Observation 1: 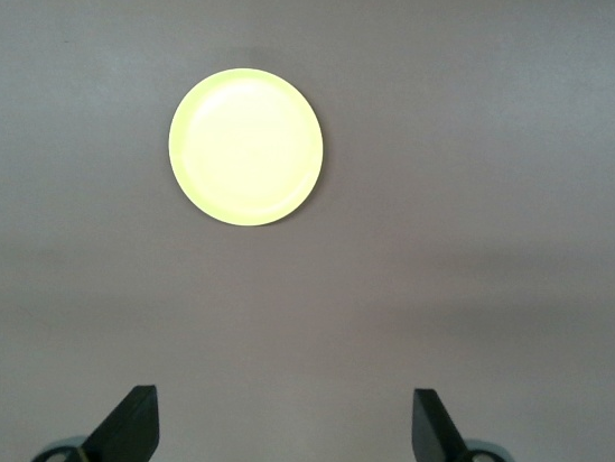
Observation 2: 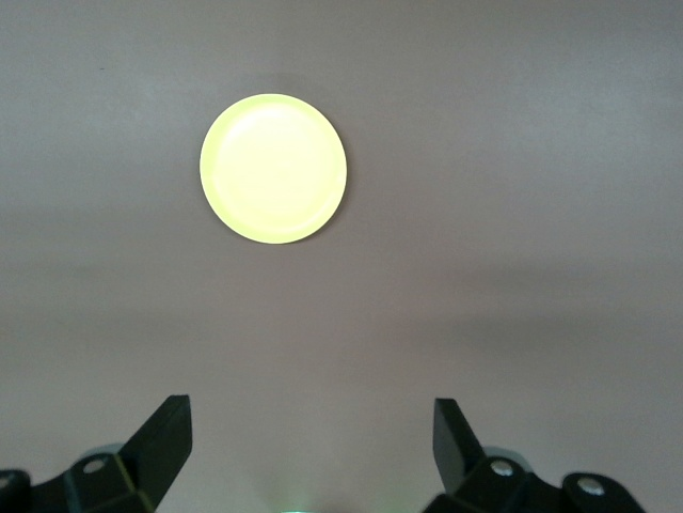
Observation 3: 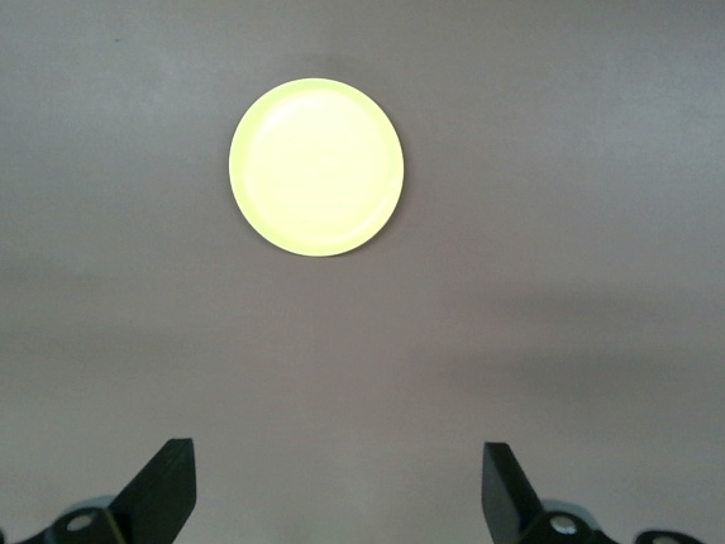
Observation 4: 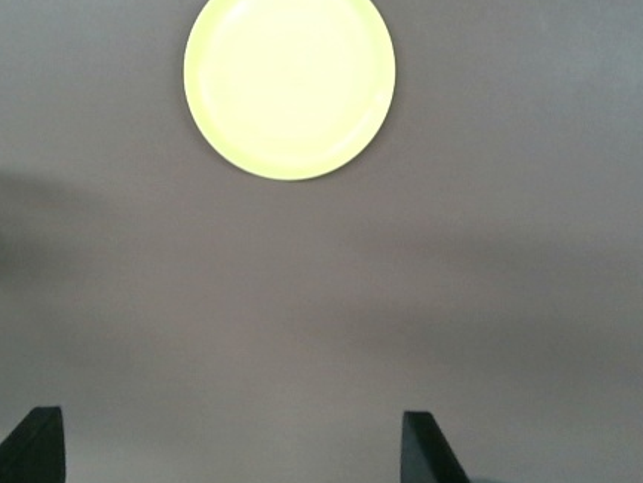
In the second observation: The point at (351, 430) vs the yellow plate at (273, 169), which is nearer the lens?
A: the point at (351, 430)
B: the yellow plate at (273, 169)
B: the yellow plate at (273, 169)
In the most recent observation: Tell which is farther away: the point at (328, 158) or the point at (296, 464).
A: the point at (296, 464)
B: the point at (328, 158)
A: the point at (296, 464)
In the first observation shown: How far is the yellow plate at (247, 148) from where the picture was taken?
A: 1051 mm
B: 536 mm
B: 536 mm
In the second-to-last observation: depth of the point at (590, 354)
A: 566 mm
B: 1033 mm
A: 566 mm
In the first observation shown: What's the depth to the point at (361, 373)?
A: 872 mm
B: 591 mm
B: 591 mm
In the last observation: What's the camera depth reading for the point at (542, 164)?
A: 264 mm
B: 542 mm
B: 542 mm
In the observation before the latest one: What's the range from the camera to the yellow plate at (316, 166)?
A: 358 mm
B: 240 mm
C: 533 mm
C: 533 mm
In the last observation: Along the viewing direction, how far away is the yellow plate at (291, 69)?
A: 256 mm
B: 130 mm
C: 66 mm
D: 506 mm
D: 506 mm
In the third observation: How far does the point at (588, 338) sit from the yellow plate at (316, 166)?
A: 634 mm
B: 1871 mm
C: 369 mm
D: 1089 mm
C: 369 mm
